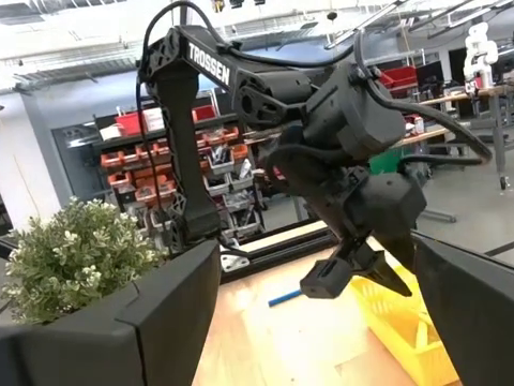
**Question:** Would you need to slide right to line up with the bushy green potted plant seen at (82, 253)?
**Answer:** nope

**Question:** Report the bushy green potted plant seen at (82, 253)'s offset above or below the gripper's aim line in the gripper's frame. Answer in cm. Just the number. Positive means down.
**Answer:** 16.6

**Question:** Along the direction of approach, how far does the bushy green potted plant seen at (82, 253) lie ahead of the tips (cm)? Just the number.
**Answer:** 28.0

